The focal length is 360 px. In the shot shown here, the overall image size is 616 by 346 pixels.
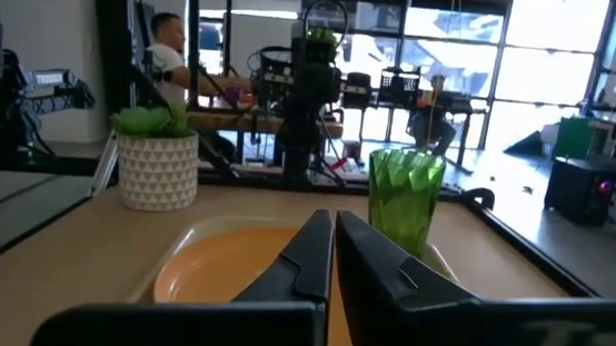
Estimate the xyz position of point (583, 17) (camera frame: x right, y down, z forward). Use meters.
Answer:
(3.519, -1.990, 4.537)

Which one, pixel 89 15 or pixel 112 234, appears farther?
pixel 89 15

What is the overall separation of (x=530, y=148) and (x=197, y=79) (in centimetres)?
480.4

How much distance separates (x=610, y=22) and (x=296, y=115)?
5.632m

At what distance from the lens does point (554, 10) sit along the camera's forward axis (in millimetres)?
4562

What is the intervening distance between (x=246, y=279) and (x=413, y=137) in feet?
16.553

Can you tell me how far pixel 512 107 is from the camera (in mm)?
4911

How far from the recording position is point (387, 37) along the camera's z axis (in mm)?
4785

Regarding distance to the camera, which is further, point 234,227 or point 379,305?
point 234,227

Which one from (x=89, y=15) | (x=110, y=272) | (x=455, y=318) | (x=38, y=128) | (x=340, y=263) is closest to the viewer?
(x=455, y=318)

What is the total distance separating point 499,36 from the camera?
4.725 meters

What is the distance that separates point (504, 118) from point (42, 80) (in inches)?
210.38

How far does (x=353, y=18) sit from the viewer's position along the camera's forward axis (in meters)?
4.734

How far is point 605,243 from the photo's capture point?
3026mm

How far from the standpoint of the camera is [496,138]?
5.021m

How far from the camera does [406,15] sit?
185.25 inches

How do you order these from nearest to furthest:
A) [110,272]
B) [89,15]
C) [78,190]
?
[110,272] → [78,190] → [89,15]

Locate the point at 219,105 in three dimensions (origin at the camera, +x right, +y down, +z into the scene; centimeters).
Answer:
(-50.2, -38.6, 203.7)

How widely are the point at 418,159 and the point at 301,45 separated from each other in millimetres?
274

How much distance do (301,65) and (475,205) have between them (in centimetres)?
48.4

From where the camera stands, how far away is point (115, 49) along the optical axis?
2.293ft

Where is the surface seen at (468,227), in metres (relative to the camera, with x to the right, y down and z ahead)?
(0.301, 0.102, 0.675)

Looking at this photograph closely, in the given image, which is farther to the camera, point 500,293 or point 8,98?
point 8,98
